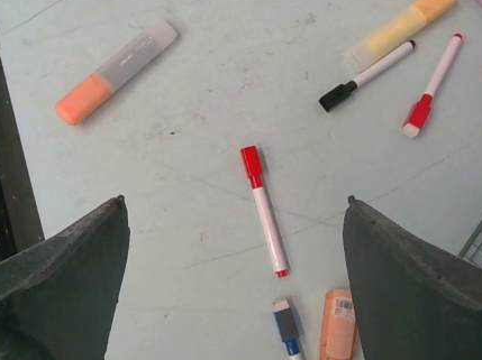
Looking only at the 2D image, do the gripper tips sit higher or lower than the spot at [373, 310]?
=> In the 2D image, the gripper tips appear higher than the spot at [373, 310].
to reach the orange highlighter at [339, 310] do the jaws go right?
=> Yep
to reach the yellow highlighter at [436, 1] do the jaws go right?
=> Yep
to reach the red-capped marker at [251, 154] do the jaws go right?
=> Yep
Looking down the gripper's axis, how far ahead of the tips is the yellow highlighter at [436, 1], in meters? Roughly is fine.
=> 0.30 meters forward.
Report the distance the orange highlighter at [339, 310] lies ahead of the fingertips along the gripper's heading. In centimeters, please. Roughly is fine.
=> That'd be 5 centimeters.
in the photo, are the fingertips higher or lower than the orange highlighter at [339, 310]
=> In the photo, the fingertips appear higher than the orange highlighter at [339, 310].
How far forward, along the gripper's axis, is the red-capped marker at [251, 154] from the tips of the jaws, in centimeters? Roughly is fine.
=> 16 centimeters in the pointing direction.
